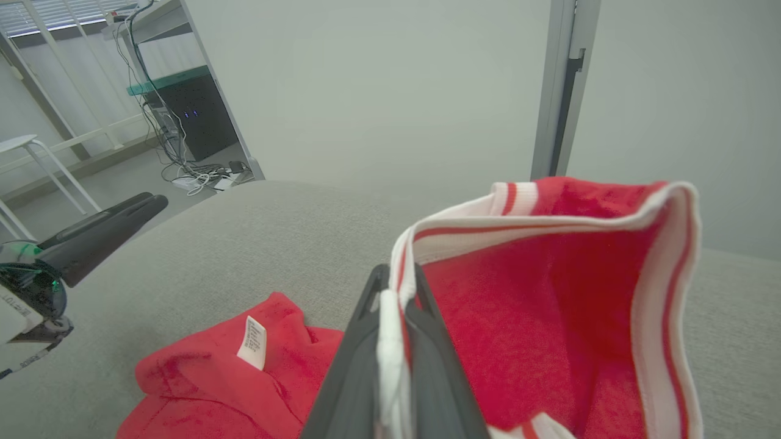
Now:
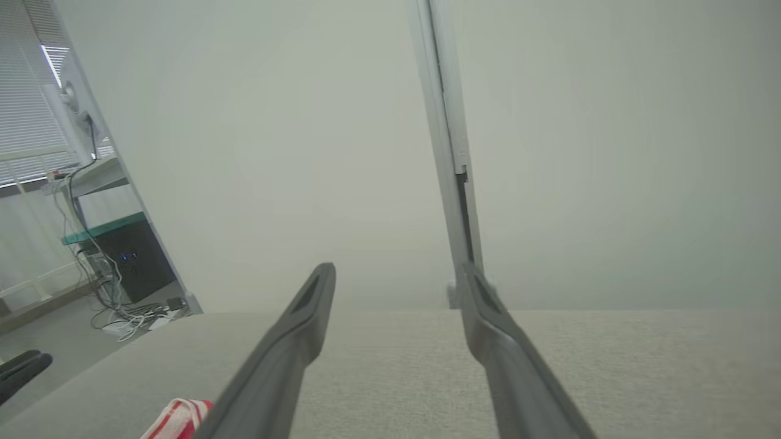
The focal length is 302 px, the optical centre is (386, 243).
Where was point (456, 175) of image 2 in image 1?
[569, 61]
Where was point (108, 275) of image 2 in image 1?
[173, 131]
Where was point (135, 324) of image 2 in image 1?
[202, 181]
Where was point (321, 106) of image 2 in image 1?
out of view
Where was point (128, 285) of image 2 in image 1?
[191, 143]
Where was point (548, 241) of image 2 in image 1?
[653, 160]
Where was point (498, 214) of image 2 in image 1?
[604, 118]
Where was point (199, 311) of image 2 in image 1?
[261, 177]
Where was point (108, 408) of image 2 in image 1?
[206, 251]
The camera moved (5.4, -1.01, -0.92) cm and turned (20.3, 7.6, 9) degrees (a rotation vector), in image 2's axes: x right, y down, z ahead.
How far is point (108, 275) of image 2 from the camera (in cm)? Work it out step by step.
Match in image 1: (173, 131)
Lens distortion: small
With the camera's turn undone = (173, 131) rotated by (-20.3, -7.6, -9) degrees = (111, 276)
Disparity in x = 111 - 108 = 3 px, too small to triangulate
Estimated depth: about 198.9 cm
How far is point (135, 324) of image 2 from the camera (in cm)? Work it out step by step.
Match in image 1: (202, 181)
Lens distortion: small
With the camera's turn undone = (202, 181) rotated by (-20.3, -7.6, -9) degrees = (140, 324)
Disparity in x = 140 - 135 = 5 px, too small to triangulate
Estimated depth: about 180.3 cm
